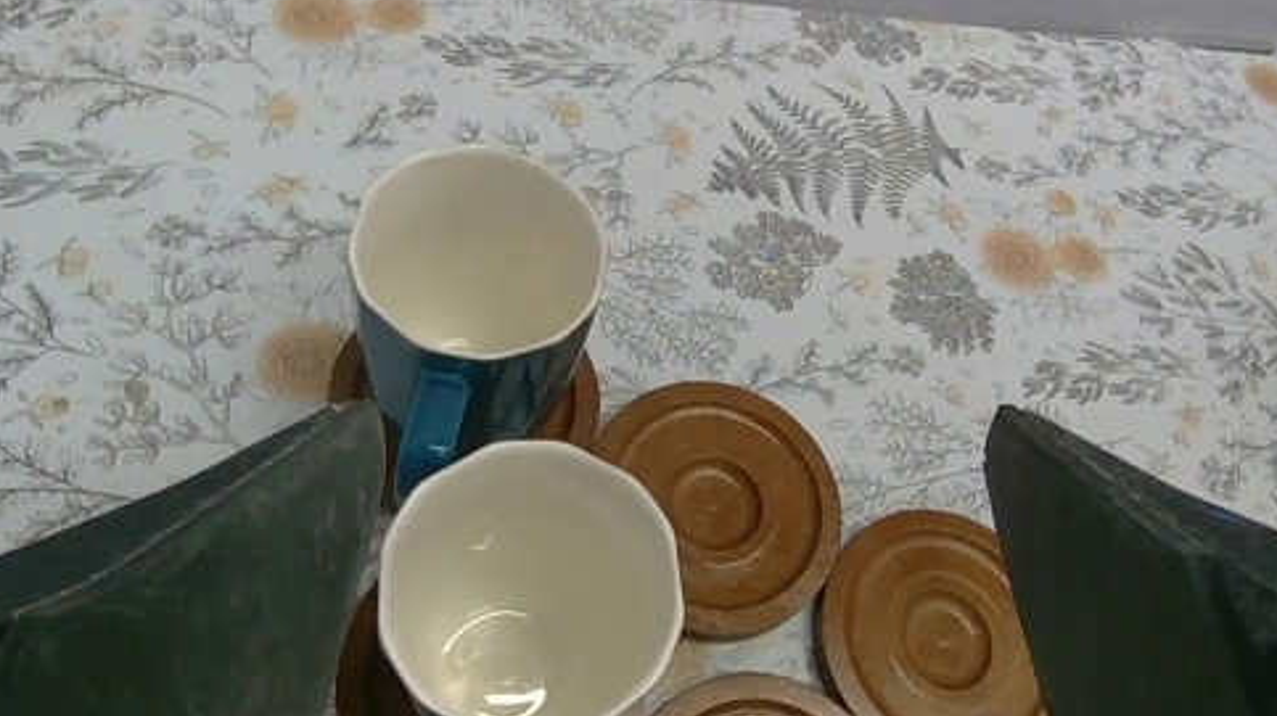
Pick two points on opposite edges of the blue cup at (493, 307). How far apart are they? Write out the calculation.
Actual span ≈ 7.8 cm
Edge pixels: (359, 338), (602, 283)
Apparent span = √((602 − 359)² + (338 − 283)²) = 249 px
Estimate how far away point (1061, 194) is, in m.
0.590
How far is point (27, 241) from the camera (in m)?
0.426
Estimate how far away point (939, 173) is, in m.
0.575
